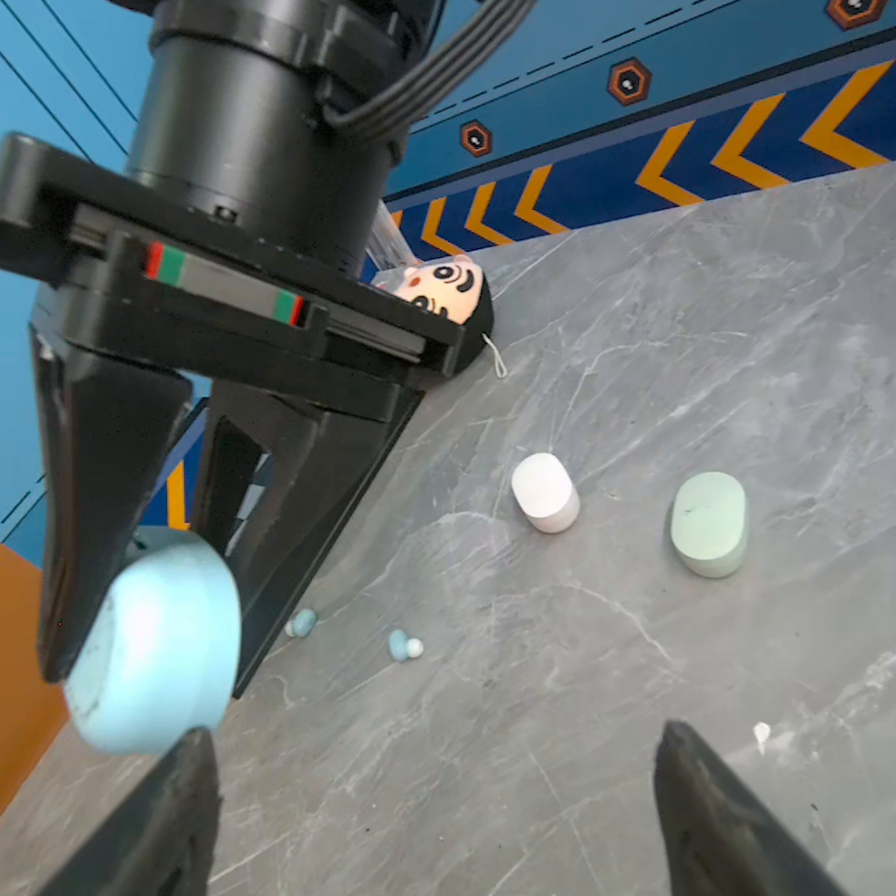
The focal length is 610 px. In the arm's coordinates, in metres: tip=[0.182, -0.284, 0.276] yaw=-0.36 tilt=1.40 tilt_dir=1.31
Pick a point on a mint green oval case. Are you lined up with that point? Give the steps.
Mint green oval case: at (707, 524)
Going straight down, the gripper lands: below the picture
Offset right in the picture ≈ 0.062 m
Offset up in the picture ≈ 0.202 m
Picture right, in the arm's axes = (cos(yaw), sin(yaw)) = (cos(-0.36), sin(-0.36)) = (0.936, -0.352)
Picture up, in the arm's axes = (-sin(yaw), cos(yaw)) = (0.352, 0.936)
Move = offset right × picture right + offset up × picture up = 0.062 × (0.936, -0.352) + 0.202 × (0.352, 0.936) = (0.129, 0.167) m
Target = tip + move = (0.182, -0.284) + (0.129, 0.167) = (0.311, -0.117) m
Distance to move = √(0.129² + 0.167²) = 0.211 m
Lined up (within 0.02 m)? 0.211 ≥ 0.02, so no
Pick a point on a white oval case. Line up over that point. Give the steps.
White oval case: at (546, 492)
Going straight down, the gripper lands: below the picture
Offset right in the picture ≈ -0.029 m
Offset up in the picture ≈ 0.270 m
Picture right, in the arm's axes = (cos(yaw), sin(yaw)) = (cos(-0.36), sin(-0.36)) = (0.936, -0.352)
Picture up, in the arm's axes = (-sin(yaw), cos(yaw)) = (0.352, 0.936)
Move = offset right × picture right + offset up × picture up = -0.029 × (0.936, -0.352) + 0.270 × (0.352, 0.936) = (0.068, 0.263) m
Target = tip + move = (0.182, -0.284) + (0.068, 0.263) = (0.250, -0.021) m
Distance to move = √(0.068² + 0.263²) = 0.272 m
Lined up before the move (within 0.02 m)? 0.272 ≥ 0.02, so no
